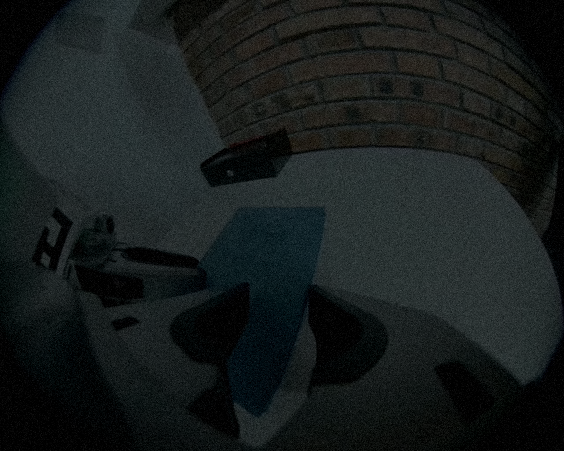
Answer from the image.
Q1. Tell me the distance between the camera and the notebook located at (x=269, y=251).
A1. 0.149 m.

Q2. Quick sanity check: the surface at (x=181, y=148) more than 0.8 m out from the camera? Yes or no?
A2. No.

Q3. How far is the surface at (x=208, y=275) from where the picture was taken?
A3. 0.147 m.

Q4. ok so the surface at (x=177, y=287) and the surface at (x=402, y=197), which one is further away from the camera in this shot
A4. The surface at (x=402, y=197).

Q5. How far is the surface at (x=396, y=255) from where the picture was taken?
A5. 0.103 m.

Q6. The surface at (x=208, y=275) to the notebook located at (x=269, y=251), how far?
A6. 0.083 m.

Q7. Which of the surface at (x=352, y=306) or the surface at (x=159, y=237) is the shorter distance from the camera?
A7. The surface at (x=352, y=306).

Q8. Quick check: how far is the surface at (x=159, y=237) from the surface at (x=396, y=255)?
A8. 0.481 m.

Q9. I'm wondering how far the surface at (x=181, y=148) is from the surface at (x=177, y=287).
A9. 0.396 m.

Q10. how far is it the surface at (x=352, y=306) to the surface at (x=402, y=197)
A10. 0.171 m.

